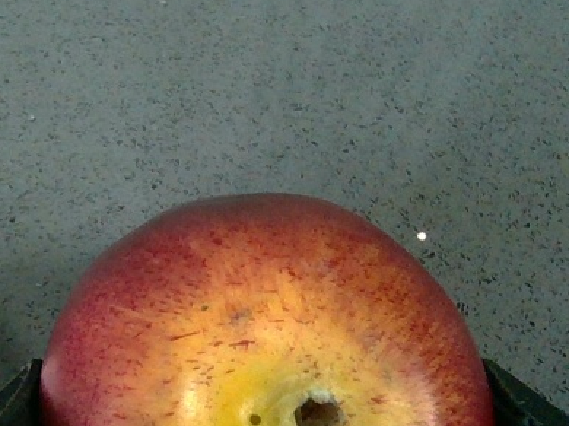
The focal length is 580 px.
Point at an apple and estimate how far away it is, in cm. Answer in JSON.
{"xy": [267, 409], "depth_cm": 7.6}
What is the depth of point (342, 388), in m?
0.077
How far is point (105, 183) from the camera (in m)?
0.266
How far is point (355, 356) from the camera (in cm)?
7.9
